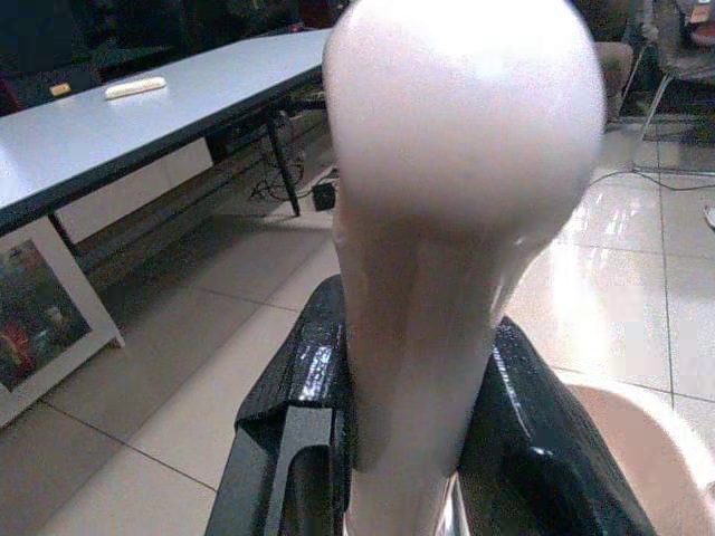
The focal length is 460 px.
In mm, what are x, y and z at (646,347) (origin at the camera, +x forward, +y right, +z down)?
(987, 614, 178)

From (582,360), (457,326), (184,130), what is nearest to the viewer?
(457,326)

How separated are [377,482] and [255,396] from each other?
3.1cm

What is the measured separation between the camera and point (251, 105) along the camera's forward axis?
0.774 meters

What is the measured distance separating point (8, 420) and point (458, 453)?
1.405 m

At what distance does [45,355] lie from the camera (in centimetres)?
116.5

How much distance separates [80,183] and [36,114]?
0.583 meters

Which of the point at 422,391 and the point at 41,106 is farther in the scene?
the point at 41,106

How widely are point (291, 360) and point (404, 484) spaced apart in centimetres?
3.2

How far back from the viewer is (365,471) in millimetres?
79

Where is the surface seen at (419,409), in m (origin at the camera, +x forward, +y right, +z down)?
(0.064, 0.008, 0.020)

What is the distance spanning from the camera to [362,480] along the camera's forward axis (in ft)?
0.267

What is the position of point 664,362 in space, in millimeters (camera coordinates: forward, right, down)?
(953, 630, 202)

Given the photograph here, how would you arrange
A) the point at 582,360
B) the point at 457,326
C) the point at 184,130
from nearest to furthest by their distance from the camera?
the point at 457,326 < the point at 184,130 < the point at 582,360

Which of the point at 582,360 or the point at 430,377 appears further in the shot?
the point at 582,360

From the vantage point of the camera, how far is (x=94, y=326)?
1253 mm

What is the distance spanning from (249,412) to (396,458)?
0.025 metres

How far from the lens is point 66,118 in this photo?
0.869 metres

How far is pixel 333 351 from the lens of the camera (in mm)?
67

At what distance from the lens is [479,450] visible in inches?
2.59

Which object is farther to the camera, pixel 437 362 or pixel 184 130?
pixel 184 130

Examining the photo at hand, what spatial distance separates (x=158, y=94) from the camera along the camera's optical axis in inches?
35.84

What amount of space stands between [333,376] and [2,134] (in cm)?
105.3
